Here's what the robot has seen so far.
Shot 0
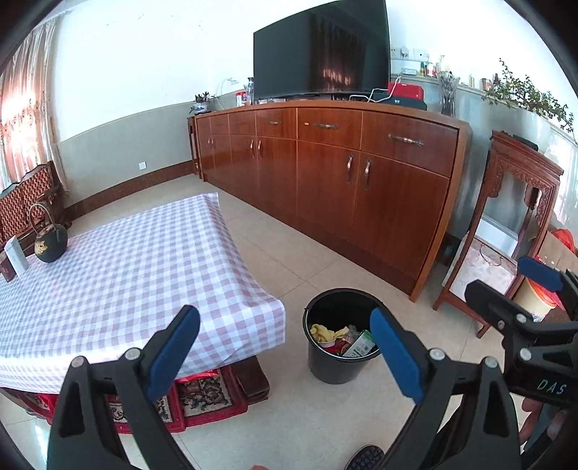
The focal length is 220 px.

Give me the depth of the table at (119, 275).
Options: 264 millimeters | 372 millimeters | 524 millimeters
372 millimeters
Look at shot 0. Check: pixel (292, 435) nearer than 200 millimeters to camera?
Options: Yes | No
No
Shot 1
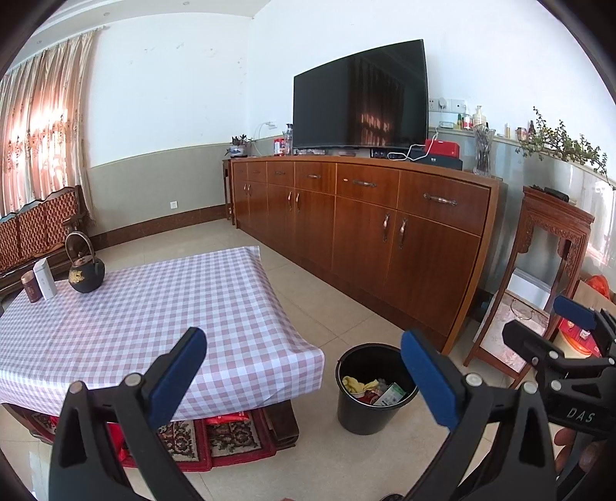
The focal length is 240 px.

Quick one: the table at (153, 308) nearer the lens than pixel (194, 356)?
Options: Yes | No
No
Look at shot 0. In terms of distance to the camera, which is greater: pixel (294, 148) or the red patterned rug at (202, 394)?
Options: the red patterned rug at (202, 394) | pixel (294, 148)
pixel (294, 148)
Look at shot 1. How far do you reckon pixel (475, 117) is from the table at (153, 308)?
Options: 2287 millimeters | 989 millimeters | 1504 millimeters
1504 millimeters
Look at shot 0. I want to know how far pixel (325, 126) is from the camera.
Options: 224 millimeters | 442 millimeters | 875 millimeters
875 millimeters
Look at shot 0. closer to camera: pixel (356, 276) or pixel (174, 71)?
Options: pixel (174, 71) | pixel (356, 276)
pixel (356, 276)
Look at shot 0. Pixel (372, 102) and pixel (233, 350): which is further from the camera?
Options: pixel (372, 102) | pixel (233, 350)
pixel (372, 102)
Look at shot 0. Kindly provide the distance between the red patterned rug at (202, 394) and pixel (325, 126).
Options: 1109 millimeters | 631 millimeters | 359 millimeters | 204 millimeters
1109 millimeters
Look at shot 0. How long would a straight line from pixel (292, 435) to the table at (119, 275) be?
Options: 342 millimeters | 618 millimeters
618 millimeters
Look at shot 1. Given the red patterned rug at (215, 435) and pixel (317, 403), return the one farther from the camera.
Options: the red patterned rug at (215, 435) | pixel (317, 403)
pixel (317, 403)
